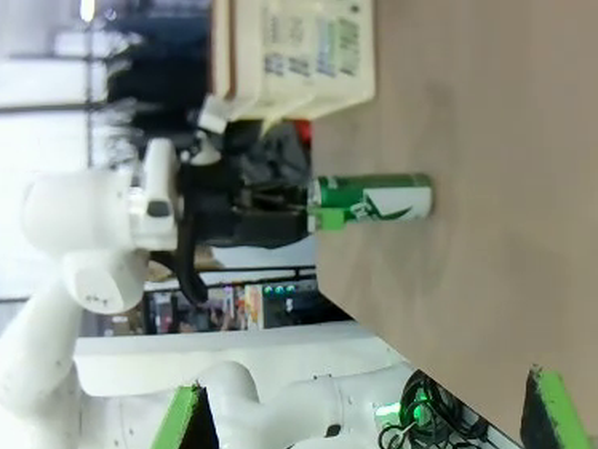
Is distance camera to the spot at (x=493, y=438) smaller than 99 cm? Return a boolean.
True
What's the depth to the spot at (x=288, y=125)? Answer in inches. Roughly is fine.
~74 in.
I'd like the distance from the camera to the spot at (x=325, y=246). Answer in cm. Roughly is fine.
~112 cm.
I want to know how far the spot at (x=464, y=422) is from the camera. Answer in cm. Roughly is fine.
~85 cm.
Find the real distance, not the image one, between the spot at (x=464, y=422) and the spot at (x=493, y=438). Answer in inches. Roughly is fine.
~3 in.
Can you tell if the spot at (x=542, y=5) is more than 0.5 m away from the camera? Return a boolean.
False
